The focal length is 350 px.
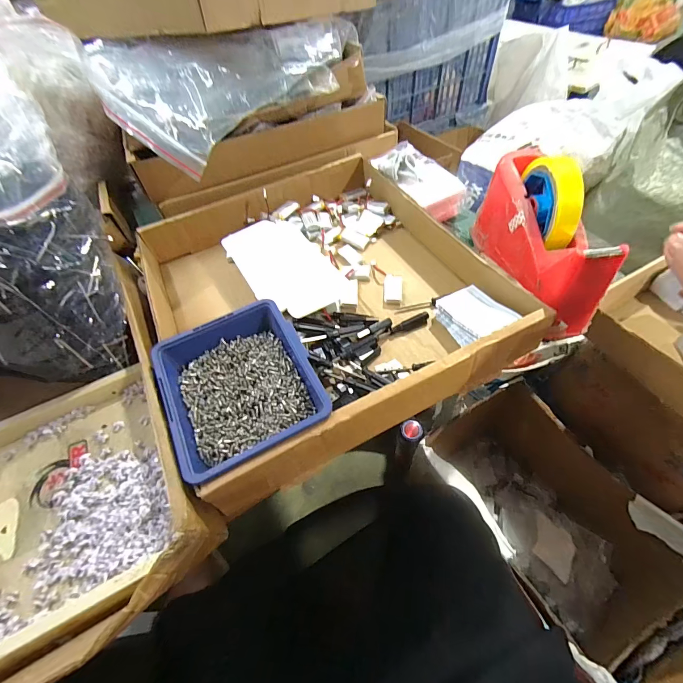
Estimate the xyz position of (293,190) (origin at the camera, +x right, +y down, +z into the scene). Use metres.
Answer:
(-0.070, -0.222, 0.509)

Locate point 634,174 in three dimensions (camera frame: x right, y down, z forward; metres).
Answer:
(0.784, -0.445, 0.924)

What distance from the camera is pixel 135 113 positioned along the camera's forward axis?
401mm

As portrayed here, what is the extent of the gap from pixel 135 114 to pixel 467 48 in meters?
1.381

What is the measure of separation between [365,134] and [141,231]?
1.197 feet

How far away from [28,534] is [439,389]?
36.7cm

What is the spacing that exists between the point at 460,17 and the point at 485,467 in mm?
1450

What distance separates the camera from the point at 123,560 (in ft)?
0.860

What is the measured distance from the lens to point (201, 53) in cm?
42.7

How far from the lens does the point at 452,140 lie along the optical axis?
1.482m

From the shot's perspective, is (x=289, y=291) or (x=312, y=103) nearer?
(x=289, y=291)

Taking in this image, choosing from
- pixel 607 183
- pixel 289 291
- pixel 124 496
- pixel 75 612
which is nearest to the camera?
pixel 75 612

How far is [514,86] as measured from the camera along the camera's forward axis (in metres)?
1.479

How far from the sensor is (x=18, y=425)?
1.108 ft

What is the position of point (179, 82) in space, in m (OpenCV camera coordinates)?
(-0.194, -0.310, 0.414)

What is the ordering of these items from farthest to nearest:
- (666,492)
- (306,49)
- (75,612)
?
1. (666,492)
2. (306,49)
3. (75,612)

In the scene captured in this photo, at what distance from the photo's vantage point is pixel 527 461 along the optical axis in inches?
34.54

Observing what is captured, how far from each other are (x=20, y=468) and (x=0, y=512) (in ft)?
0.127

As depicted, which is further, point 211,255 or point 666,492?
point 666,492

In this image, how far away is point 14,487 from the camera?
12.43 inches

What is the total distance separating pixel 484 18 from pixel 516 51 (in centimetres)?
27.1

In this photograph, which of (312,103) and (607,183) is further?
(607,183)

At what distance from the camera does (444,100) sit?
1.378 metres
